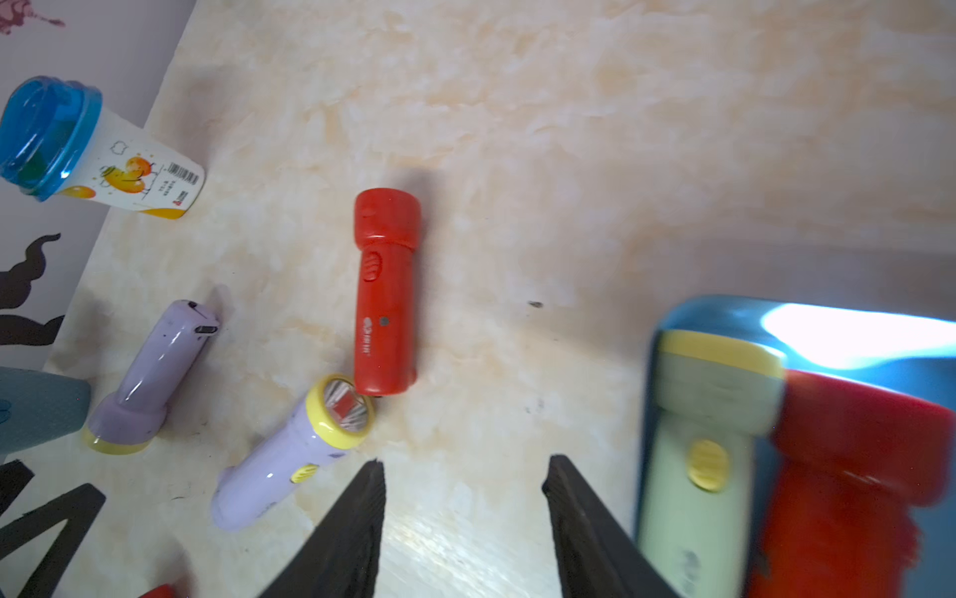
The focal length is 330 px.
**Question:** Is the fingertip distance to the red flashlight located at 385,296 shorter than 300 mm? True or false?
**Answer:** True.

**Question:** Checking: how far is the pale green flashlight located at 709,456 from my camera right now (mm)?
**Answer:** 134

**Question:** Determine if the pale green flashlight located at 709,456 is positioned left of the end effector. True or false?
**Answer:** False.

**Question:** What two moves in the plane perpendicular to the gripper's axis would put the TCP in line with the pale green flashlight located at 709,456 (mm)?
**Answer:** right 97; down 29

